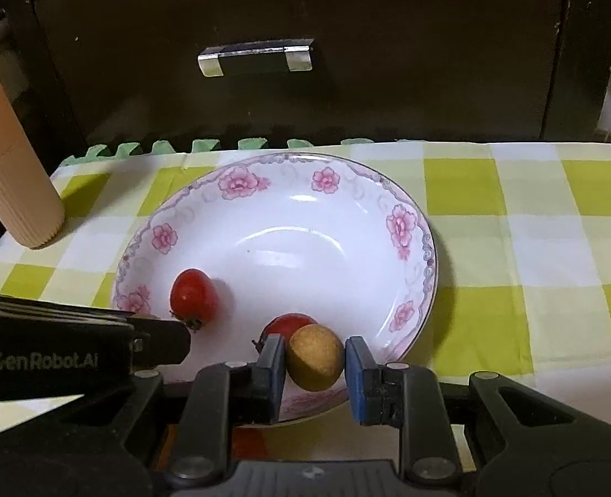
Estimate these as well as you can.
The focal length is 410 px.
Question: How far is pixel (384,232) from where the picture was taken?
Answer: Around 23.8cm

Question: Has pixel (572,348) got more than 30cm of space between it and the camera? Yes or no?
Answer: No

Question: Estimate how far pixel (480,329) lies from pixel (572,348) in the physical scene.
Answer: Around 5.5cm

